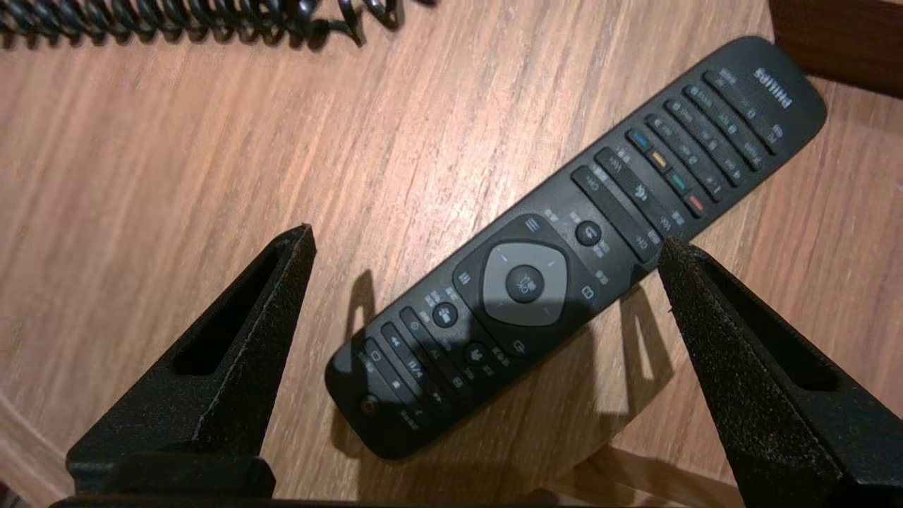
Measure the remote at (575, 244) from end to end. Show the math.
Physical size ≈ 20.4 cm
Endpoints: (350, 423), (798, 67)
Size in the image = √((798 - 350)² + (423 - 67)²) = 572 px
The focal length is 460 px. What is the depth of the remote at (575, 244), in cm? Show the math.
Depth = focal length · physical size / size in the image = 460 · 20.4 / 572 = 16.4 cm
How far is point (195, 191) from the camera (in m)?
0.196
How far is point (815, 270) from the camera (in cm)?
26.6
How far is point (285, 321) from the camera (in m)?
0.105
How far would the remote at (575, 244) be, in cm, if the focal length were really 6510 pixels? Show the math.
Depth = focal length · physical size / size in the image = 6510 · 20.4 / 572 = 232.2 cm
